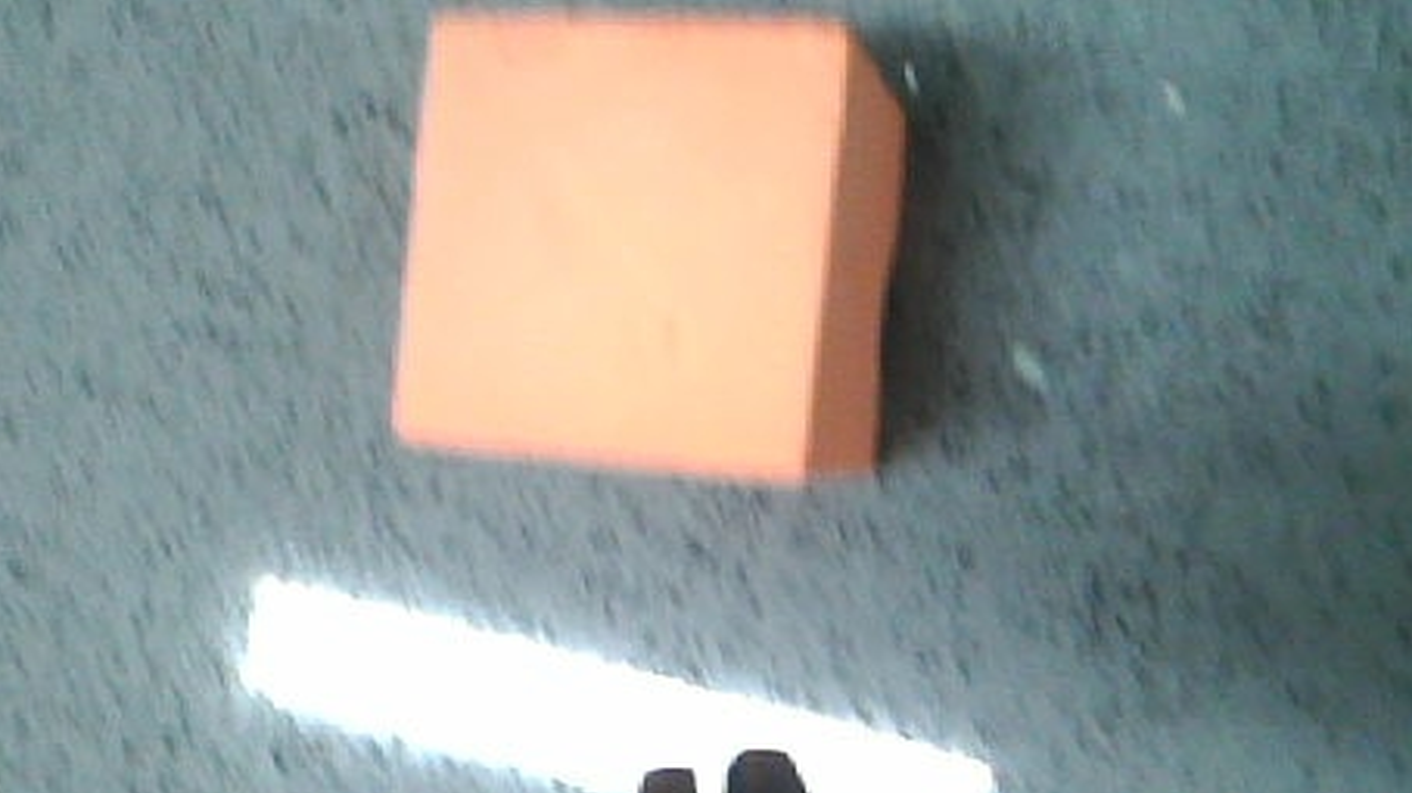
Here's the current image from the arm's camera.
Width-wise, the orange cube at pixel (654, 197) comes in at 7.4 centimeters.
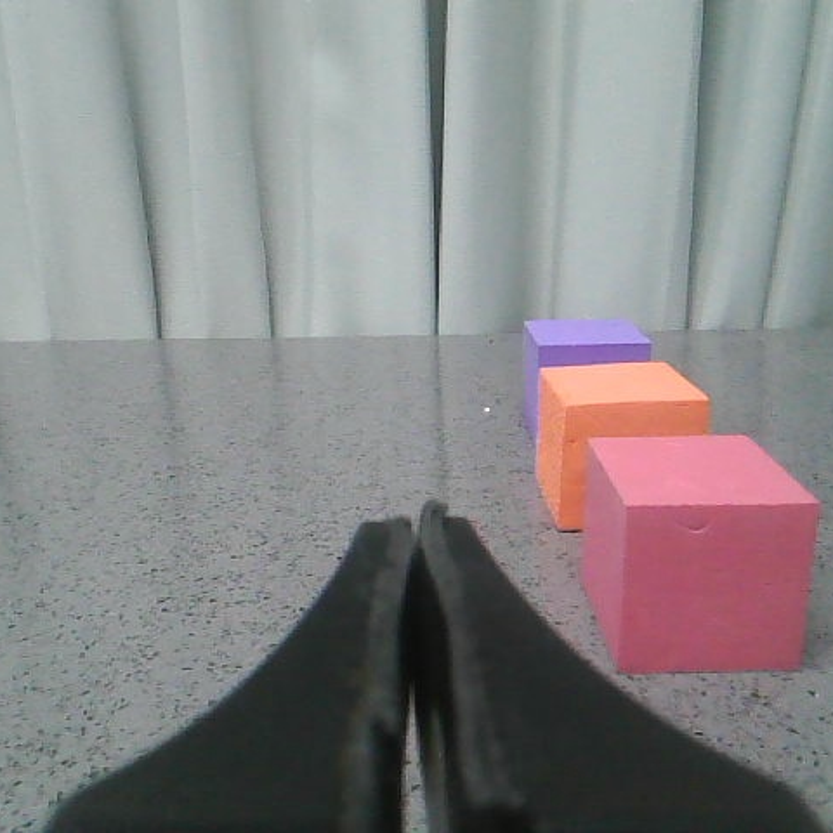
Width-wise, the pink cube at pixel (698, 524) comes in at 7.7 centimeters.
